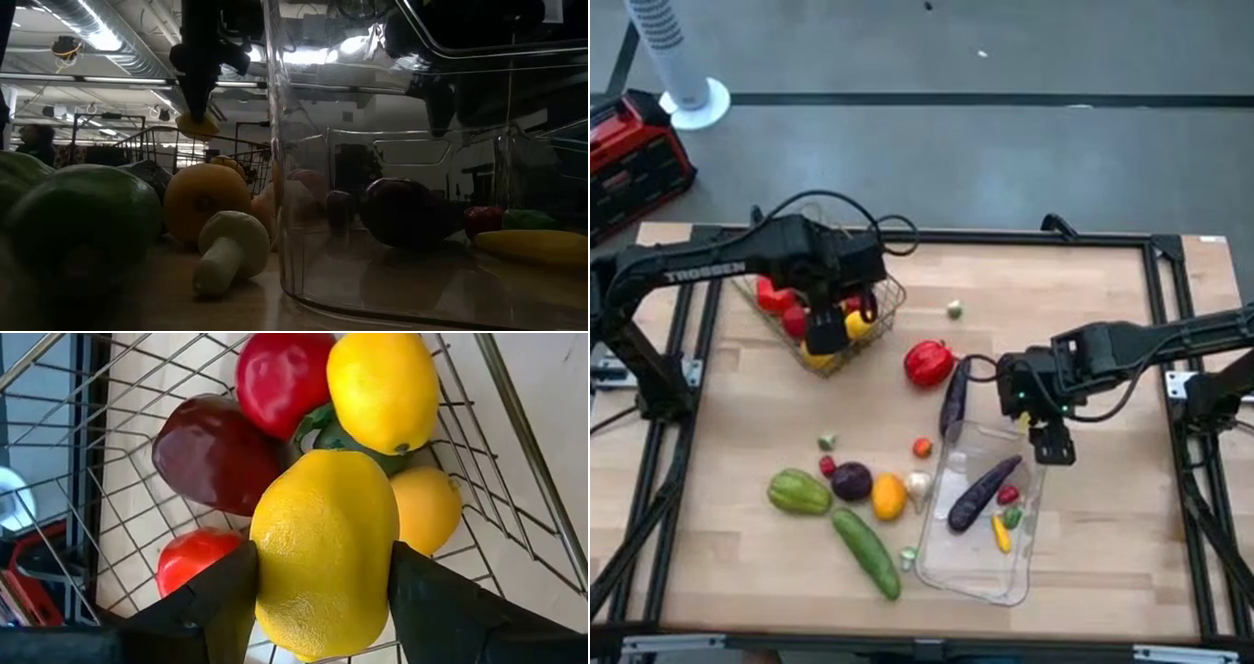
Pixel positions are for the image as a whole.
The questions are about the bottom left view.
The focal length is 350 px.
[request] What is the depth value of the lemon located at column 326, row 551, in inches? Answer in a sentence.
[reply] The lemon located at column 326, row 551 lies at roughly 3.7 in from the camera.
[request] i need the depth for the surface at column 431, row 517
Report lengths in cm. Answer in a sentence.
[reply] Measured from the camera, the surface at column 431, row 517 is 20.1 cm away.
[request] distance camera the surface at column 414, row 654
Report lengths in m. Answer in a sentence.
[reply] The distance from the camera to the surface at column 414, row 654 is 0.086 m.
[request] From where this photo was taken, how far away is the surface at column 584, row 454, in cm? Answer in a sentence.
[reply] In camera coordinates, the surface at column 584, row 454 has a depth of 21.7 cm.
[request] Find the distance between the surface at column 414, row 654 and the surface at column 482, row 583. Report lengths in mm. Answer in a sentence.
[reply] In the real scene, the surface at column 414, row 654 and the surface at column 482, row 583 are separated by 206 mm, point to point.
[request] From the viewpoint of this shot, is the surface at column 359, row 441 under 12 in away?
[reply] Yes
